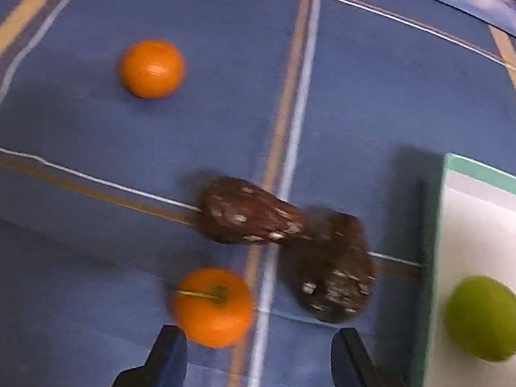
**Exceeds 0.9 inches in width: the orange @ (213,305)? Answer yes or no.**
yes

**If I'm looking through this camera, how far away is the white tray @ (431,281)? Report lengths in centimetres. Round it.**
Looks like 18 centimetres.

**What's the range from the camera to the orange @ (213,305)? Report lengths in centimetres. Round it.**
The depth is 16 centimetres.

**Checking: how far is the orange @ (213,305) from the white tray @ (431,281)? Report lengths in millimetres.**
I get 108 millimetres.

